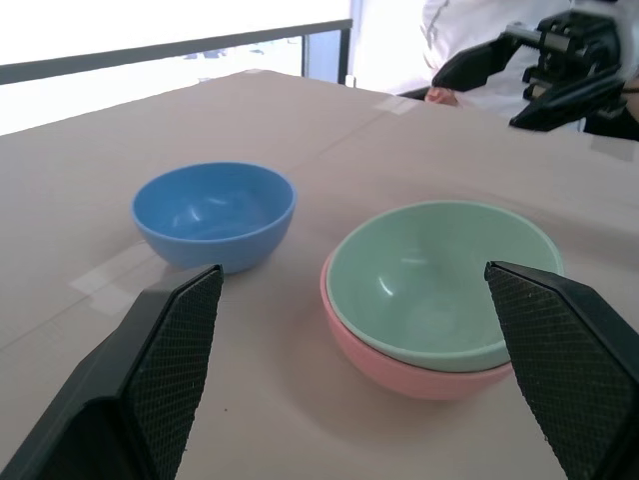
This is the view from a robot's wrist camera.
> I want to know how far the spot at (628, 200) is from the camera.
A: 18.1 inches
B: 37.0 inches
A
> For this image, is the pink bowl at (419, 372) less than 10 inches away from the camera?
A: No
B: Yes
B
> Please report the distance between the lens and the spot at (285, 76).
A: 84.5 inches
B: 54.8 inches
C: 35.6 inches
D: 23.1 inches
C
